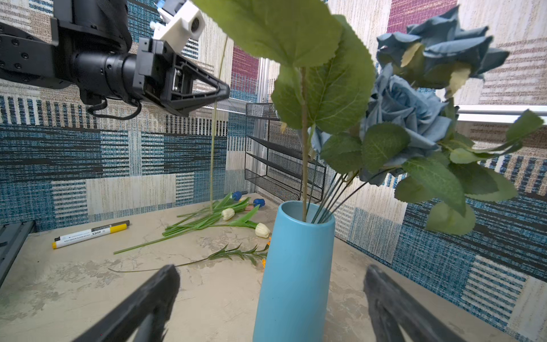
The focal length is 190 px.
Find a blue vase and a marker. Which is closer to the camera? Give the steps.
Blue vase: pixel (291, 311), depth ≈ 22.1 cm
Marker: pixel (65, 240), depth ≈ 45.1 cm
Compare the depths: 22.1 < 45.1
Answer: blue vase
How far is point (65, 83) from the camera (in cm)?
25.1
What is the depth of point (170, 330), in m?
0.303
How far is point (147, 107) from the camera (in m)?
0.645
